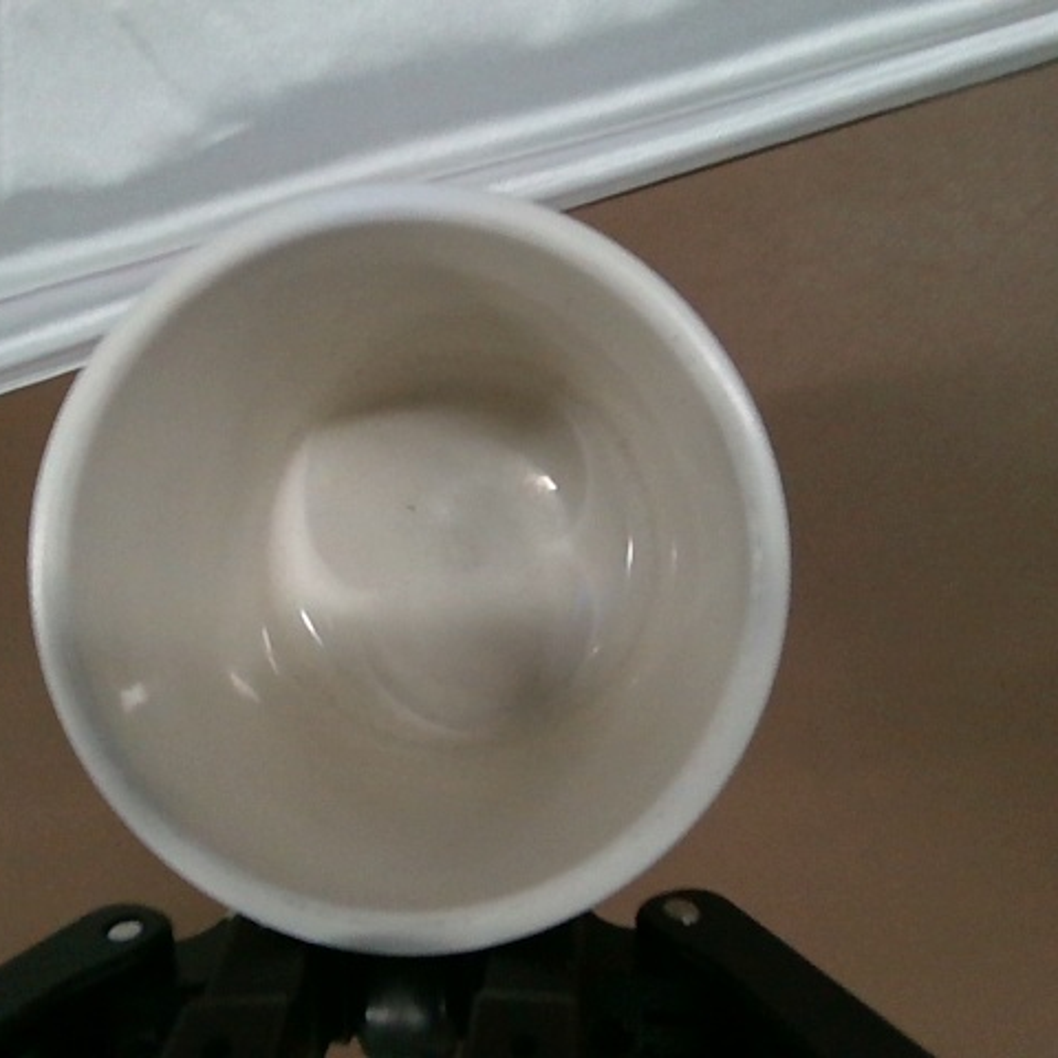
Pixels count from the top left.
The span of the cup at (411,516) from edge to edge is 9 centimetres.
